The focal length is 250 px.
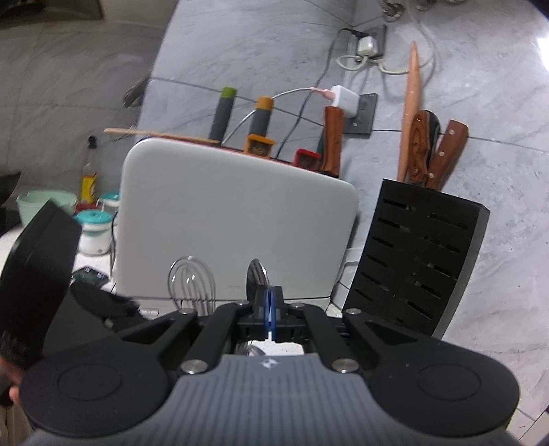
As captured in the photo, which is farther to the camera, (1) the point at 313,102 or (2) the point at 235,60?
(1) the point at 313,102

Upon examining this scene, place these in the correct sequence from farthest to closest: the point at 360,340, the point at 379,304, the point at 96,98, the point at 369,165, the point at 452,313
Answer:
the point at 96,98
the point at 369,165
the point at 379,304
the point at 452,313
the point at 360,340

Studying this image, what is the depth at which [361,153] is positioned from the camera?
0.461 metres

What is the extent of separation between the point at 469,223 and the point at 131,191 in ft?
1.298

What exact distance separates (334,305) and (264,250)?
208mm

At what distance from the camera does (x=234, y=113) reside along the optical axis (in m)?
0.439

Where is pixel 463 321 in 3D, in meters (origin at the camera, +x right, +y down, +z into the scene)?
(0.258, 0.121, 0.257)

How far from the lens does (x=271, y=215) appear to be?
36.6cm

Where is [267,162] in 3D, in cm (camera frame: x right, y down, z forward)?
(-0.4, -9.5, 34.2)

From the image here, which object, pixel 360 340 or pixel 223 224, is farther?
pixel 223 224

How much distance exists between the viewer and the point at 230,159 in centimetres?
31.7

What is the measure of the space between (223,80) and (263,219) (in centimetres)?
27.6

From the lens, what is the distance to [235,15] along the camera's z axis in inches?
14.50

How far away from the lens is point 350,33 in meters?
0.468

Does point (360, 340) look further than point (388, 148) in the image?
No

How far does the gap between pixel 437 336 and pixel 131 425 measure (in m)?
0.353

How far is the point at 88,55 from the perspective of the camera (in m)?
0.583

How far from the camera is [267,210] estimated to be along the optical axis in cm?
36.1

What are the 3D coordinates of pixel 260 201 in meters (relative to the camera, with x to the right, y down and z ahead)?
(-0.013, -0.042, 0.352)

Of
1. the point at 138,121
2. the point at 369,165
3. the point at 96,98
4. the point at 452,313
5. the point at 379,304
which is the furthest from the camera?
the point at 96,98

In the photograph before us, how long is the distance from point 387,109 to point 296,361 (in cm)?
48.2

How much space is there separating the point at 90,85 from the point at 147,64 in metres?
0.226

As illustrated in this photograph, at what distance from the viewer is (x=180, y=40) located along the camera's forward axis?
0.349 m
